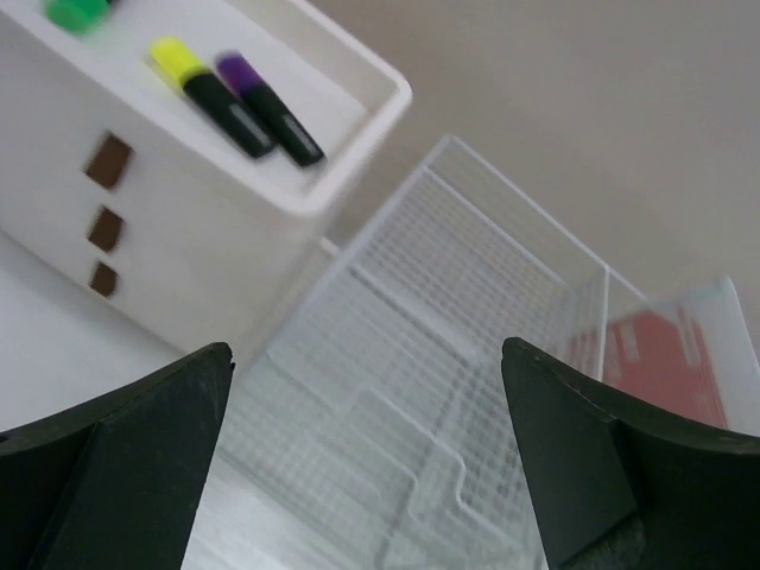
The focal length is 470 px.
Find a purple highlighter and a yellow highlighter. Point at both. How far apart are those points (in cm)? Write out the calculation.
Purple highlighter: pixel (259, 97), depth ~ 33.3 cm
Yellow highlighter: pixel (178, 62), depth ~ 31.5 cm
Difference in the image plane ~ 5.3 cm
Depth difference = 33.3 - 31.5 = 1.8 cm
Total distance = sqrt(difference in the image plane**2 + depth difference**2) = sqrt(5.3**2 + 1.8**2) = 5.6 cm
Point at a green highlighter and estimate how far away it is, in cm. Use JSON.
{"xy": [75, 17], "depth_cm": 29.6}
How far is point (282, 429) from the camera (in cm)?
48.3
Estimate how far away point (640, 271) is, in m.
0.53
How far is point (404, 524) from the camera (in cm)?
49.3
